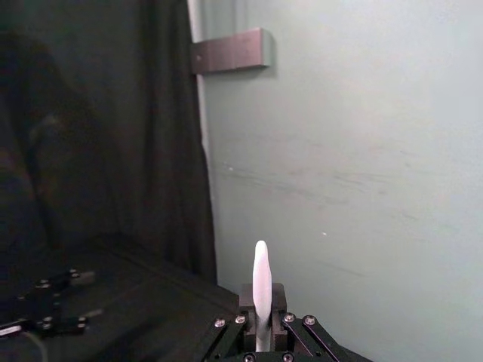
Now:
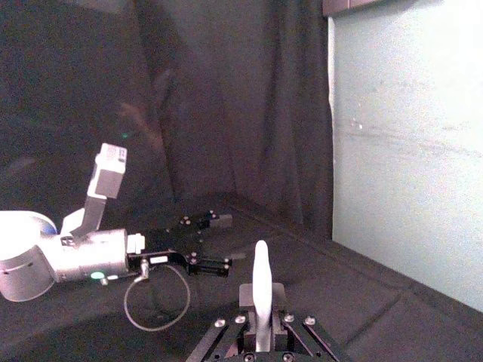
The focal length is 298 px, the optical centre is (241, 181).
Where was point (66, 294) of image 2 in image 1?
out of view
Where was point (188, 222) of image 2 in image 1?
[45, 286]
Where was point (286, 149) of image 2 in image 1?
[168, 189]
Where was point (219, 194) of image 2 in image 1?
[101, 237]
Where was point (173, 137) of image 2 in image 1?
[45, 184]
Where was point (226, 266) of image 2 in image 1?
[81, 325]
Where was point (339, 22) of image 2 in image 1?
[207, 80]
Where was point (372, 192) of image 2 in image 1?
[245, 225]
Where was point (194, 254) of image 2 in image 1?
[48, 319]
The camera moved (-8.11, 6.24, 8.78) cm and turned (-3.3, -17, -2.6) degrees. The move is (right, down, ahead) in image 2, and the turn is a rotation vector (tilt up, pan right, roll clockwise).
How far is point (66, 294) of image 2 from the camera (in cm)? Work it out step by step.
Match in image 1: out of view, so can't triangulate
Estimated depth ≈ 50.7 cm
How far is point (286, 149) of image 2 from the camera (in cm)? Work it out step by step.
Match in image 1: (168, 189)
Lens distortion: small
With the camera's turn undone = (168, 189) rotated by (3.3, 17, 2.6) degrees = (258, 170)
Disparity in x = 258 - 286 = -28 px
Pixels from centre = 258 - 241 = 17 px
Depth = (focal length × move right - pixels from centre × move ahead) / disparity = (298 × (-8.11) - 17 × 8.78) / (-28) = (-2416.78 - 149.26) / (-28) = -2566.04 / (-28) = 91.6 cm
